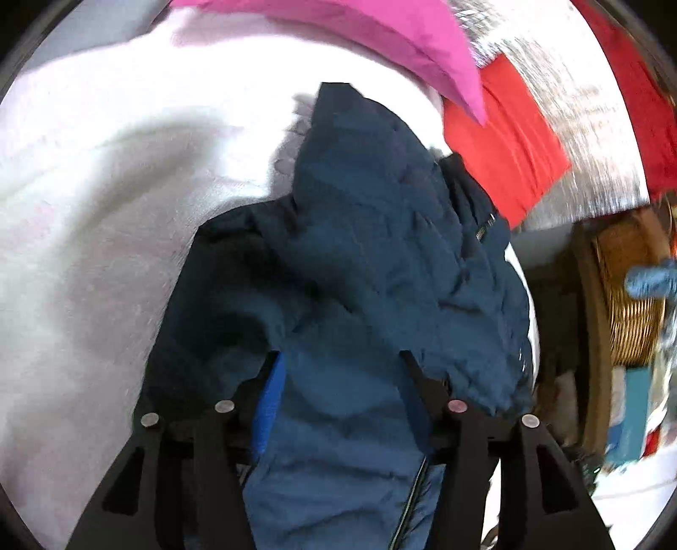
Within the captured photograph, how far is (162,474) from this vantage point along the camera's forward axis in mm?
41

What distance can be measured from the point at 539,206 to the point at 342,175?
96.3 cm

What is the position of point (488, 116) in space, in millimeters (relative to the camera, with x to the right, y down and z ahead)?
(375, -429, 459)

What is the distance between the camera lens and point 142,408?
0.324 ft

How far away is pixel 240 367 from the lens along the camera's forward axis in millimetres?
128

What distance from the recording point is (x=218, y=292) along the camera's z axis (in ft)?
0.437

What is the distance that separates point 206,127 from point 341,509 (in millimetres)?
299

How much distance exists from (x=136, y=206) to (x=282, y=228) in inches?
3.70

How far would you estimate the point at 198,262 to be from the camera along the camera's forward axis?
0.134m

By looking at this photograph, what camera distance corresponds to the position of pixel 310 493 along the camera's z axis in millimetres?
134

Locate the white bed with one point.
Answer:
(85,212)

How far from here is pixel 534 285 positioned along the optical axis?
3.131 ft

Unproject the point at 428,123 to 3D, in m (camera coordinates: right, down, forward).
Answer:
(0.135, -0.247, 0.312)

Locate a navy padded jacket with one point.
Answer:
[372,254]

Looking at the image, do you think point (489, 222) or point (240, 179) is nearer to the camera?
point (240, 179)

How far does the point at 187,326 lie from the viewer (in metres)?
0.124

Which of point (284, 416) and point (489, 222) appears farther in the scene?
point (489, 222)

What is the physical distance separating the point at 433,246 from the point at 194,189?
0.575 ft

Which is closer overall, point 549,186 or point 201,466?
point 201,466
